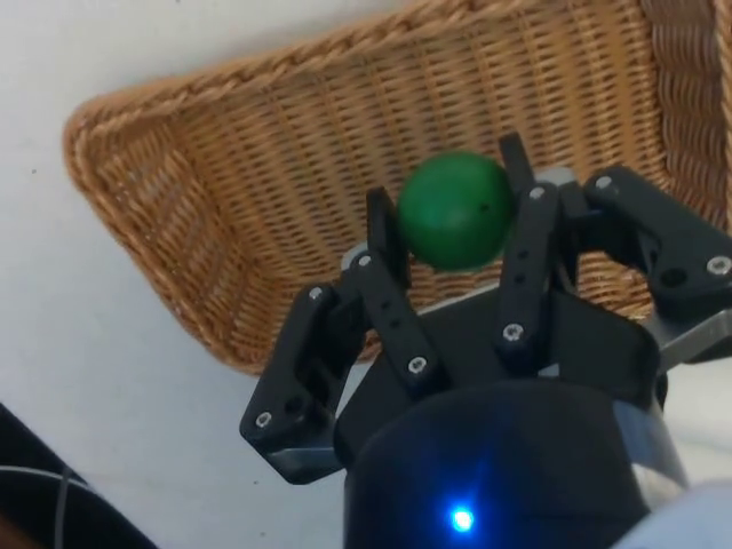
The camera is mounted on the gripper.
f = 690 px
Input: Depth estimate for the spot at pixel (197, 461), please.
Output: 59.4 cm.
Input: What's the 3D distance the spot at pixel (347, 104) to the spot at pixel (197, 461)?
Output: 36.8 cm.
Input: Going by depth from the camera, is the spot at pixel (208, 394) the nearer one relative to the spot at pixel (71, 231)?
Output: No.
Input: The spot at pixel (222, 464) is how far from the camera?
Output: 59.4 cm.
Input: I need the actual distance from the spot at pixel (251, 292) to the spot at pixel (183, 421), not the on-screen one.
Output: 18.7 cm.
